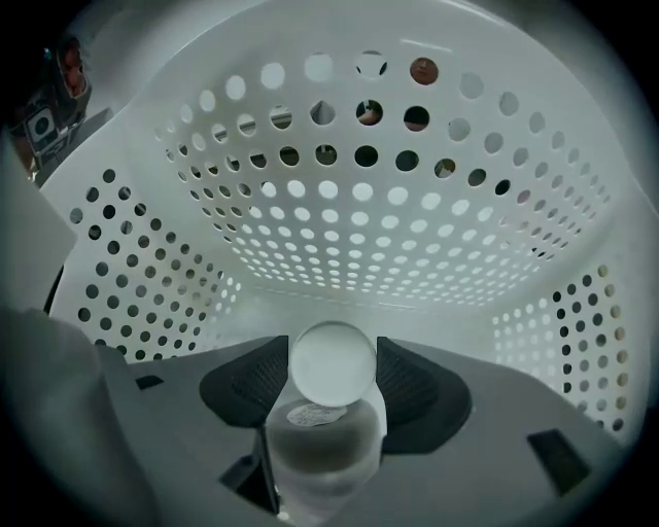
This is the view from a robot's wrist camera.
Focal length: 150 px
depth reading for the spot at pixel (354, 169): 78 mm
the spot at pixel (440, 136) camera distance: 51 mm
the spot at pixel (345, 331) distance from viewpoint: 73 mm
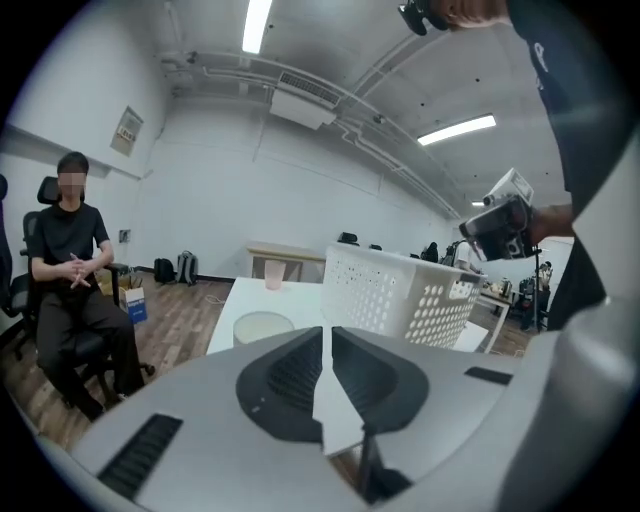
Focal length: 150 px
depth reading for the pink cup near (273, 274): 525 mm
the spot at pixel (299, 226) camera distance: 2647 mm
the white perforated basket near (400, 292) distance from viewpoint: 159 mm
